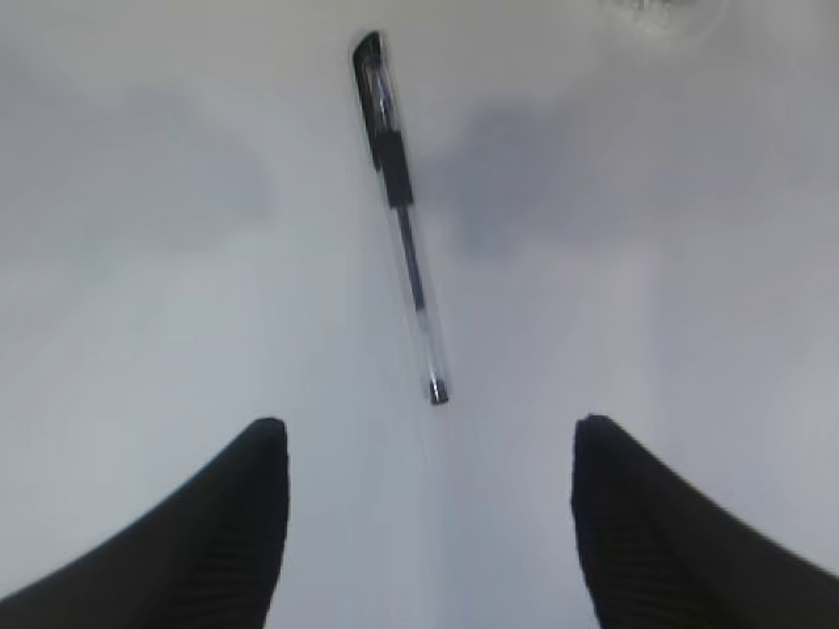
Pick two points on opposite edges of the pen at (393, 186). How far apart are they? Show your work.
Actual span ≈ 15.3 cm
Opposite edges: (365, 37), (436, 404)
Apparent span = √((436 - 365)² + (404 - 37)²) = 374 px
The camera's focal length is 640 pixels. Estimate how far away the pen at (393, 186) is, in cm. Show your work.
Distance from the camera = focal length · actual span / apparent span = 640 · 15.3 / 374 = 26.2 cm
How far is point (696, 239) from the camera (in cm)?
29.1
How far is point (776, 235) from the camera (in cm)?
29.7
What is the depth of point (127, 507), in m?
0.262
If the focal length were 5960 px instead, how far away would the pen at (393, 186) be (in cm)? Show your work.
Distance from the camera = focal length · actual span / apparent span = 5960 · 15.3 / 374 = 243.8 cm
